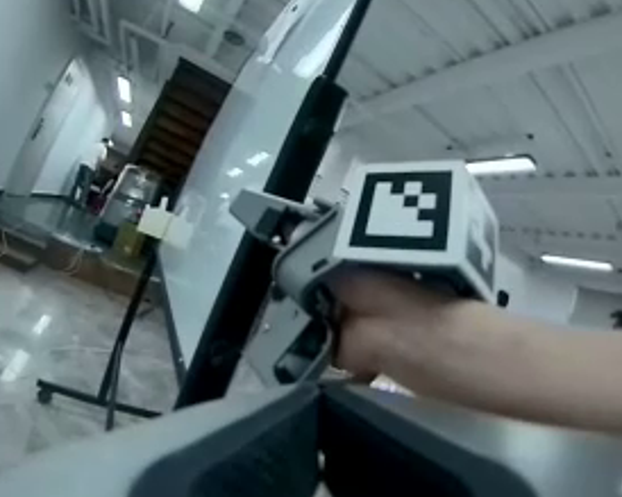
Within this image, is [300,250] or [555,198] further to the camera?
[555,198]

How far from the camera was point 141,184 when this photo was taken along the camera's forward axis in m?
3.989

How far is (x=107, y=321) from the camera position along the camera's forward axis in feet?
7.773

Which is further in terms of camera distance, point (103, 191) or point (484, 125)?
point (103, 191)

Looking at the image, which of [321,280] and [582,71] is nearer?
[321,280]

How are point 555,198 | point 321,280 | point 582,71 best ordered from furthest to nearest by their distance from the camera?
point 555,198, point 582,71, point 321,280

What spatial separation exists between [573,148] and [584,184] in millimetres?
584

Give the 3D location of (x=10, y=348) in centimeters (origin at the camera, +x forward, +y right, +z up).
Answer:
(141.4, -154.3, -54.8)

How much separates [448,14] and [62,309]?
3.337 meters

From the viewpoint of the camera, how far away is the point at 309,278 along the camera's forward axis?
0.184 meters

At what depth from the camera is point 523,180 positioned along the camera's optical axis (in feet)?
11.331

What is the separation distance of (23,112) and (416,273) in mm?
4235

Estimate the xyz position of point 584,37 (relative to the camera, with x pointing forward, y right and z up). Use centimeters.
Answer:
(141.4, 155.3, 115.4)

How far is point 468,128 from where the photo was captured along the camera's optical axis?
3014mm

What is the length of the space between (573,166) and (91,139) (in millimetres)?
6387

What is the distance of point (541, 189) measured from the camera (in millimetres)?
3316

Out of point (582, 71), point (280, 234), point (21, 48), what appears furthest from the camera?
point (21, 48)

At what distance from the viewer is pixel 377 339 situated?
0.177m

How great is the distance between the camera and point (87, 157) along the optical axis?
4643 mm

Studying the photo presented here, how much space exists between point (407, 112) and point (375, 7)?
132.6cm

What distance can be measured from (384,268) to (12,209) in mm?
4341

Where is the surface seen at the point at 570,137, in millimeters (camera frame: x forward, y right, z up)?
(2432, 2232, 912)

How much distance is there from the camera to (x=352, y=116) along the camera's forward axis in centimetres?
350.1
